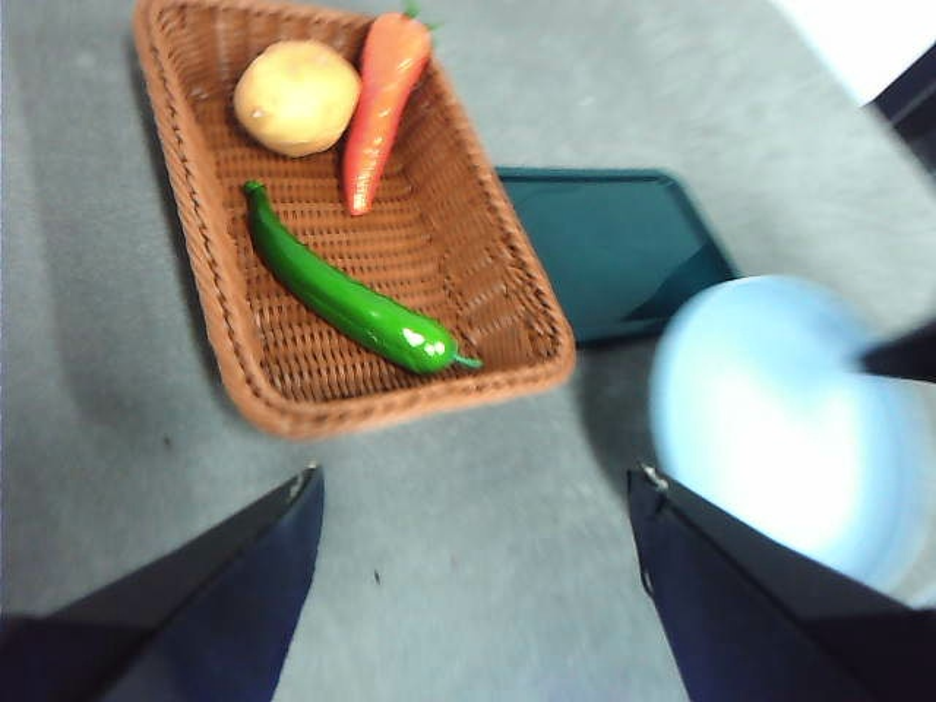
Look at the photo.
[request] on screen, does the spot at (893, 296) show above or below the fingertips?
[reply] Above
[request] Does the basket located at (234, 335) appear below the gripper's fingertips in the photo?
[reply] No
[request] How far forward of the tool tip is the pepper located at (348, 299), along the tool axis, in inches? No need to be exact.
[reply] 9 inches
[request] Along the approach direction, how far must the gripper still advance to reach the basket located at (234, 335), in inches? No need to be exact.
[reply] 7 inches
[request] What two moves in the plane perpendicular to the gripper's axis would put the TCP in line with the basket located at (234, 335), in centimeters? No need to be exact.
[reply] Left: 11 centimeters, down: 3 centimeters
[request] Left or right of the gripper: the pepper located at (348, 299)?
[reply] Left
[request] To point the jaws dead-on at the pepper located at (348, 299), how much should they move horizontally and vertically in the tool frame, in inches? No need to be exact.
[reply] Left: 3 inches, down: 1 inch
